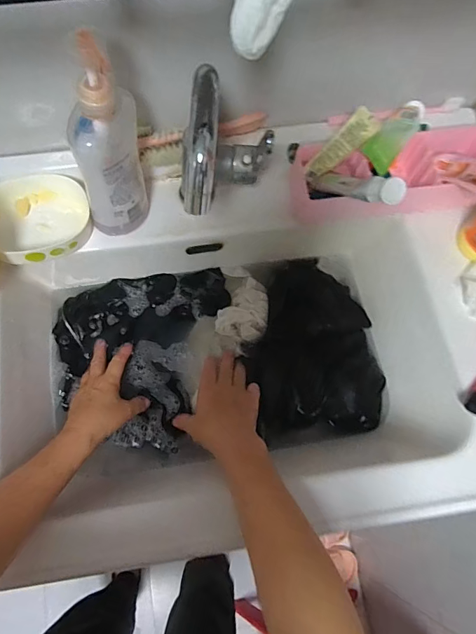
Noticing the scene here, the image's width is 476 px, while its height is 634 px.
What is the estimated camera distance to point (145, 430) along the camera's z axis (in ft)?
1.677

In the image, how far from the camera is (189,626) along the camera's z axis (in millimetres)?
618

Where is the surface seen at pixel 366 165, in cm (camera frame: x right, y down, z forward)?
(15.7, -18.8, 52.4)

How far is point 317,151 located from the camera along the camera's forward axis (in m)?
0.520

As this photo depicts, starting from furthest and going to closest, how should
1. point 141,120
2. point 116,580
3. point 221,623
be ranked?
point 116,580 → point 221,623 → point 141,120

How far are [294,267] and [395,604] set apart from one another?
0.959 metres

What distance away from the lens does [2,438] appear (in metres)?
0.403

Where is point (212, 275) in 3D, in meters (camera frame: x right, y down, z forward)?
(-0.042, -0.062, 0.602)

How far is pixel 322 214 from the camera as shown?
548 mm

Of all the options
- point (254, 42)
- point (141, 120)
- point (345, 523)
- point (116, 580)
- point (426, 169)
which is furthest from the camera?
point (116, 580)

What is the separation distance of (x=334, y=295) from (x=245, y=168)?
0.224 metres

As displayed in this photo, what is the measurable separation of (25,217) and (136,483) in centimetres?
37.2

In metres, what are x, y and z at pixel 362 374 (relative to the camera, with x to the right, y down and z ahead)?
(0.163, 0.079, 0.551)

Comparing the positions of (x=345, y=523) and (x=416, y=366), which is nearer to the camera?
(x=345, y=523)

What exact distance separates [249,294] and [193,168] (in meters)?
0.280

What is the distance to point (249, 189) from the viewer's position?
558mm

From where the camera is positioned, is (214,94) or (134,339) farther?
(134,339)

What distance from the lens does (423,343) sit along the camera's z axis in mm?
544

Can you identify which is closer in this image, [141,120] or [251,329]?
[141,120]

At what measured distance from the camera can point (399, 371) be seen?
0.567m

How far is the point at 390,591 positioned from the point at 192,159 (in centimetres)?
120.5

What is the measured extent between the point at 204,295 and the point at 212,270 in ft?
0.142

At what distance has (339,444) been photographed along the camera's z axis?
1.916 feet
